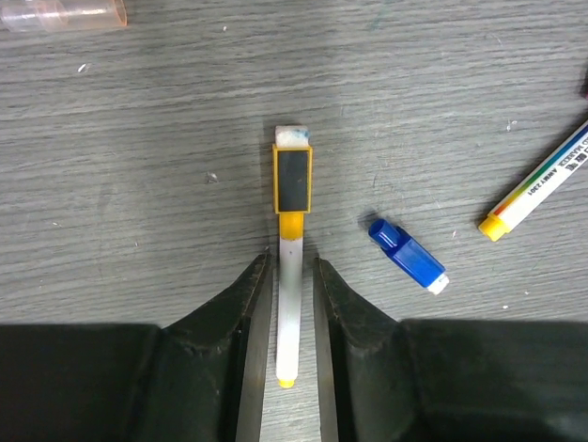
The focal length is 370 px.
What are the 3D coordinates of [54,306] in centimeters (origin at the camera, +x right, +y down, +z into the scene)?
(-9.6, 3.4, 14.7)

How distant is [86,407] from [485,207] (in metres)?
0.16

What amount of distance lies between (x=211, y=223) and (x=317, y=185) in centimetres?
4.3

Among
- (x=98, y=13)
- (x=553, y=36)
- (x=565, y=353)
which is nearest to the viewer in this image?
(x=565, y=353)

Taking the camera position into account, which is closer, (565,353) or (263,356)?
(565,353)

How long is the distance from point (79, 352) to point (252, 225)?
11.1 centimetres

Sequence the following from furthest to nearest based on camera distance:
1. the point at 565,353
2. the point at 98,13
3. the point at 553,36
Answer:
the point at 553,36, the point at 98,13, the point at 565,353

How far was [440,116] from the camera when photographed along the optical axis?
0.14 m

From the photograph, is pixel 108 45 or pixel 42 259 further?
pixel 42 259

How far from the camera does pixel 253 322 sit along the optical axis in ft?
0.30

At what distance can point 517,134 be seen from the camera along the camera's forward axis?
144 mm

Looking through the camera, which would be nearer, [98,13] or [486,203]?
[98,13]

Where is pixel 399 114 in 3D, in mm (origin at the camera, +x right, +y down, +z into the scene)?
(39, -40, 136)

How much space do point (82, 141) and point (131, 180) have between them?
2.0 cm

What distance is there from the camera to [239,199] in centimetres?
14.0

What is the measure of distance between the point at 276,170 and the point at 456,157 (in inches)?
2.87

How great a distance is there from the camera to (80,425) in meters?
0.03

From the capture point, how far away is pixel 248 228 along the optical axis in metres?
0.14

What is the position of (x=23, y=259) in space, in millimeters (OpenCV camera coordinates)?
(-103, 14, 139)

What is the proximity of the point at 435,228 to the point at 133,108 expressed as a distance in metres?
0.12

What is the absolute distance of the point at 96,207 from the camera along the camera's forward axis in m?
0.14

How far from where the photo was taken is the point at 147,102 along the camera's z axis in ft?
0.41

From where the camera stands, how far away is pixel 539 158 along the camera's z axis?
0.486ft
